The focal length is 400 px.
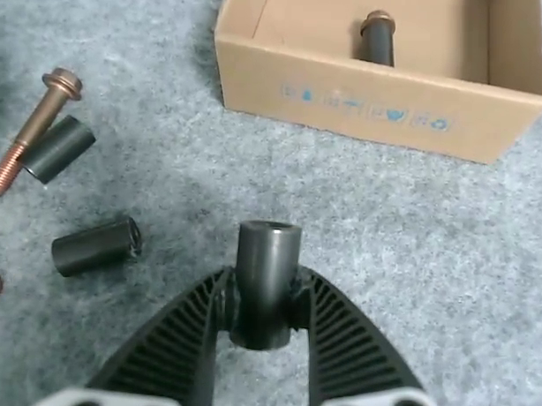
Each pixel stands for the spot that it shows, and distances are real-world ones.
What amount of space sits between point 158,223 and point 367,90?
0.116 metres

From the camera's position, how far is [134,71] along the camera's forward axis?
23.4cm

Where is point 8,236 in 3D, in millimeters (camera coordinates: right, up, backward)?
(-122, -15, -189)

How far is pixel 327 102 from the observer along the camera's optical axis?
0.197 m

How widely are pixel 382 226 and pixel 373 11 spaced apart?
13.3cm

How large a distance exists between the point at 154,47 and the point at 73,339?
0.168 metres

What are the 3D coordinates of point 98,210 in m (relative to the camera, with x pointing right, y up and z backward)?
(-0.083, -0.004, -0.196)

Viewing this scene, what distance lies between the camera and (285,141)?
21.5cm

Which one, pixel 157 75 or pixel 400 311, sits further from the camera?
pixel 157 75

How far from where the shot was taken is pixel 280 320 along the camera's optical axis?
117 millimetres

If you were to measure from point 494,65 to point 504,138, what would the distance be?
2.82 inches

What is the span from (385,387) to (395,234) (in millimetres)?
120

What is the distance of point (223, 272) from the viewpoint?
0.395ft

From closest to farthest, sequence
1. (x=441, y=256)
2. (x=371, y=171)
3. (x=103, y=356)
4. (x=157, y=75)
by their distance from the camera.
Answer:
(x=103, y=356) → (x=441, y=256) → (x=371, y=171) → (x=157, y=75)

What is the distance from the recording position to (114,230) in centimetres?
17.7

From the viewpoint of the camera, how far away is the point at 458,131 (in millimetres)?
192

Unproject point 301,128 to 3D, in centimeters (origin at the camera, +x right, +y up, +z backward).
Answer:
(1.7, 4.1, -22.0)

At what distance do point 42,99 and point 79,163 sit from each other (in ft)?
0.135

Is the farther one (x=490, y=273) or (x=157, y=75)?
(x=157, y=75)

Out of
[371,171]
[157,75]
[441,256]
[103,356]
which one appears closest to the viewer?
[103,356]

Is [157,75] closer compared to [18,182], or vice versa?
[18,182]

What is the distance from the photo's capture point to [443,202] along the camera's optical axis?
0.200 m

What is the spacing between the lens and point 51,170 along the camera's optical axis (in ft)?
0.643
